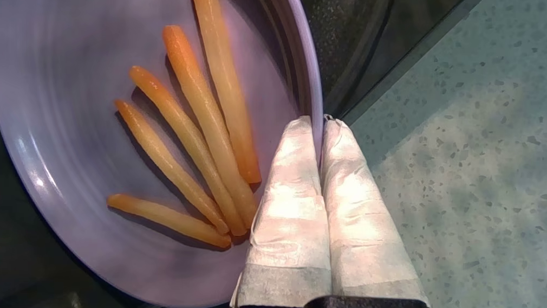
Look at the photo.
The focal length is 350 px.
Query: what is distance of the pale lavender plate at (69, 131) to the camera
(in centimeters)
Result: 19.6 centimeters
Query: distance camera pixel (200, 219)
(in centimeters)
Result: 18.2 centimeters
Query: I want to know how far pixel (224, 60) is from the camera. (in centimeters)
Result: 15.2 centimeters
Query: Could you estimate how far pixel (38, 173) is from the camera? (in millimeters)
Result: 193 millimeters
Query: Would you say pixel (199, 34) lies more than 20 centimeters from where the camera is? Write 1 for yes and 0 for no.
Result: 0
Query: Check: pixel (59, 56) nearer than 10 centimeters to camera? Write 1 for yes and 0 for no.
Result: 0
